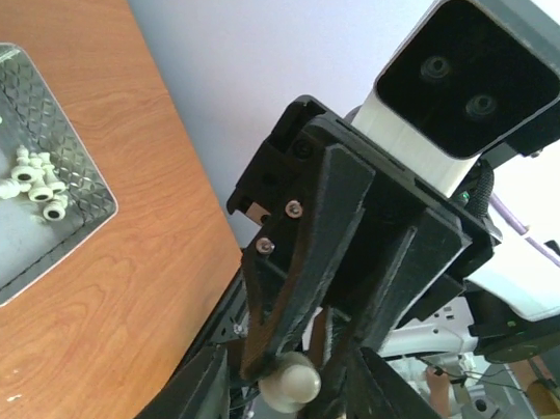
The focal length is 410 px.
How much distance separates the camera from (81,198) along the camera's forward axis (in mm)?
412

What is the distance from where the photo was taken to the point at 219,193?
794mm

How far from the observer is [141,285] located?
478 mm

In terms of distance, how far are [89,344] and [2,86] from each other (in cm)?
25.4

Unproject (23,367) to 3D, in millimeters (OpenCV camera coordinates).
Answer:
(-204, 126, 317)

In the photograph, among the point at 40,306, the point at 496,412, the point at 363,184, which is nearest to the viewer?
the point at 363,184

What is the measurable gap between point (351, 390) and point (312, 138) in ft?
0.28

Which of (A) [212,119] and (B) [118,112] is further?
(A) [212,119]

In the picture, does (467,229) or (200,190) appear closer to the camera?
(467,229)

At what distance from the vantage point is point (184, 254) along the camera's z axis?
585 mm

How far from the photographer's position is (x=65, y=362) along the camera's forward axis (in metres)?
0.35

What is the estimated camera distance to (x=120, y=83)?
567mm

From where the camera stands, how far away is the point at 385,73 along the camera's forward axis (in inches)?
5.10

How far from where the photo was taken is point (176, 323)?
0.52 metres

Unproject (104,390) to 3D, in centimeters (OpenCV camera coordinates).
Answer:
(-16.8, 17.3, 38.1)

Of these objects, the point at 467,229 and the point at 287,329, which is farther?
the point at 467,229

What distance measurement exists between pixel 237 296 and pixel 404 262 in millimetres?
580

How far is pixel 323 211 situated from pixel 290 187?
0.139 ft

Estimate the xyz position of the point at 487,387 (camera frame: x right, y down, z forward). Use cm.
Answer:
(47.1, 40.4, 89.6)

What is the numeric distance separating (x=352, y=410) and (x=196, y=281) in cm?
52.5

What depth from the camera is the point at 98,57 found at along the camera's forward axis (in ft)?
1.77

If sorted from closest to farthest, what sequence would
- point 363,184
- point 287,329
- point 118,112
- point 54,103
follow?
point 287,329 < point 363,184 < point 54,103 < point 118,112

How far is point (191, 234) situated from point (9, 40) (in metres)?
0.33
